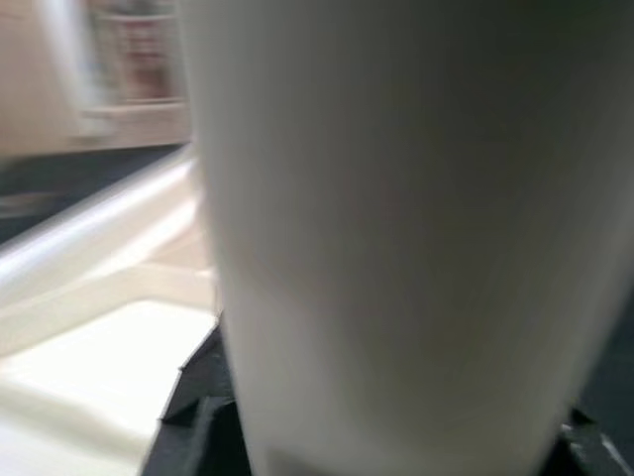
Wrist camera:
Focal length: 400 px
Question: Give me the range from the camera to pixel (x=615, y=105).
Answer: 41mm.

Question: Camera distance of pixel (x=439, y=27)?
Answer: 38mm.

Question: If I'm looking through this camera, how far away is pixel (x=477, y=313)?
Answer: 50mm.

Question: From the camera, how far is pixel (x=474, y=268)?
Answer: 47mm.

Question: Is it more than 29mm from the camera to pixel (x=427, y=131)?
Answer: Yep.

